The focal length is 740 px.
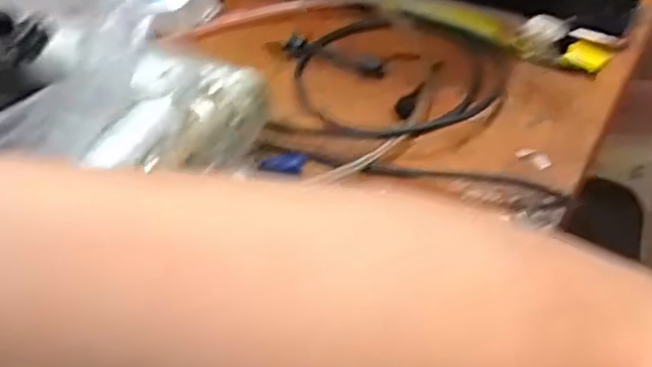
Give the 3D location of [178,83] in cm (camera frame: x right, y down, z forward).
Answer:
(-6.6, -4.6, 34.8)

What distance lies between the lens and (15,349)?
181 millimetres

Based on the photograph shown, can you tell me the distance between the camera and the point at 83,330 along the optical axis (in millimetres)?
183

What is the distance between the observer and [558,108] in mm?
530

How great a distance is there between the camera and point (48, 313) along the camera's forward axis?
0.181 meters

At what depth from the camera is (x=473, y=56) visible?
576 mm

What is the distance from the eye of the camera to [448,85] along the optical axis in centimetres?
55.9

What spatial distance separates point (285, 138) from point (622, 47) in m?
0.279

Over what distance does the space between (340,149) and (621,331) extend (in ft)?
1.203

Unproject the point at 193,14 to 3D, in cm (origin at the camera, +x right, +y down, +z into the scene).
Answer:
(-10.8, -14.2, 63.7)

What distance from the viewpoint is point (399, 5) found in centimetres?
61.0

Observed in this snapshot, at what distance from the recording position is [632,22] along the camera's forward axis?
0.600m

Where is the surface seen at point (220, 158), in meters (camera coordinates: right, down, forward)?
(-0.046, -0.011, 0.340)

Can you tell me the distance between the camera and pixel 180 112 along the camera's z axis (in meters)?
0.337

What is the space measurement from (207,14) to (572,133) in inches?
12.82
